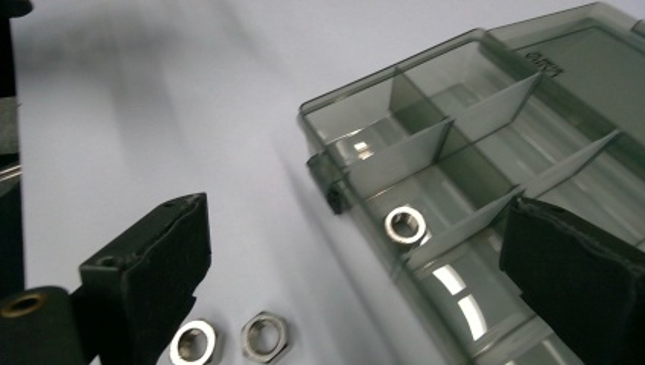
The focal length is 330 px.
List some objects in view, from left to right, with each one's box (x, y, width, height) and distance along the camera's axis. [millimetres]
silver hex nut: [242, 312, 47, 53], 154 mm
transparent gray plastic box: [300, 3, 345, 362], 185 mm

